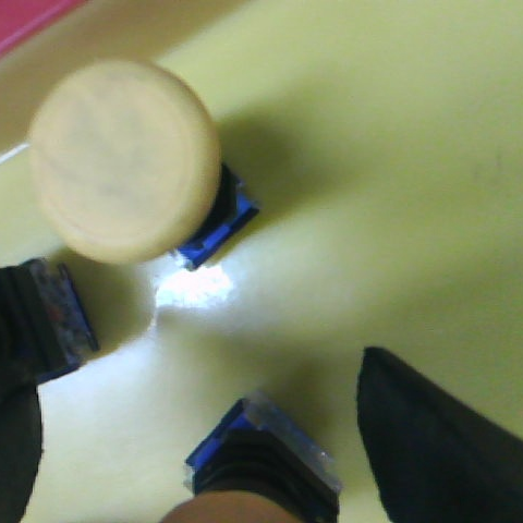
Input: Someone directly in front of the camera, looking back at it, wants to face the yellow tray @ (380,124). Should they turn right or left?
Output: Left.
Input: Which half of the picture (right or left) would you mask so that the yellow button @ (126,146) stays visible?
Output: Right.
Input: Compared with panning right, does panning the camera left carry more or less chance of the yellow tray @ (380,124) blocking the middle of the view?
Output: Less.
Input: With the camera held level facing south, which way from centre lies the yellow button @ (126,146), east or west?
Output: East.
